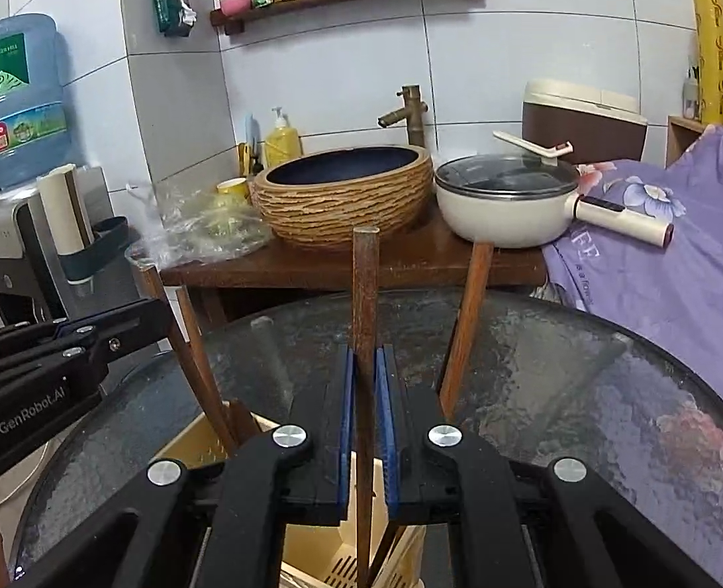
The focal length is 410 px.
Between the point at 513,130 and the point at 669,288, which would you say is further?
the point at 513,130

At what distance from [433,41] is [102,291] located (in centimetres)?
103.3

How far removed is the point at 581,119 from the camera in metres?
0.69

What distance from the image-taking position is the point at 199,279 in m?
0.82

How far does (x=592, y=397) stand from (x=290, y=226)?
601mm

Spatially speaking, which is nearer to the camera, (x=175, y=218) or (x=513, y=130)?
(x=175, y=218)

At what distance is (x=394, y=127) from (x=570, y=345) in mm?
769

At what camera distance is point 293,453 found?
77 mm

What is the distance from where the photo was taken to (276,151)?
1.03 metres

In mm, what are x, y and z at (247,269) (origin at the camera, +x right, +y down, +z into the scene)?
(-226, -45, 784)

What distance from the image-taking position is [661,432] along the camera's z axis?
1.026 ft

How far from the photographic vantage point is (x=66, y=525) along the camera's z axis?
0.29 meters

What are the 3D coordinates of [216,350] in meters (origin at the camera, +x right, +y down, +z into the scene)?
(-0.208, 0.085, 0.562)

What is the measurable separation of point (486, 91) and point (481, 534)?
3.521ft

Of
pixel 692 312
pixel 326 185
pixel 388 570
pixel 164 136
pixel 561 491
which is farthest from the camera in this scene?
pixel 164 136

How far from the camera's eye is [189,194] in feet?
2.78

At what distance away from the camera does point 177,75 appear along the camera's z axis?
0.82 metres

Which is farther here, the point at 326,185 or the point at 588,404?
the point at 326,185

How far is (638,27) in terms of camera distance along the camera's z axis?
719 mm

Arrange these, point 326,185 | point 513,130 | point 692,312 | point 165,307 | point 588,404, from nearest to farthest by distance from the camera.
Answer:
point 165,307 → point 588,404 → point 692,312 → point 326,185 → point 513,130

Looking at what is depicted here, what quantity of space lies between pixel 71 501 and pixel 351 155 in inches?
36.59

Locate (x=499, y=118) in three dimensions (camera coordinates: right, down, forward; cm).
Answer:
(36.5, -45.2, 95.3)

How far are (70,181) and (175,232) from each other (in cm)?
26.4
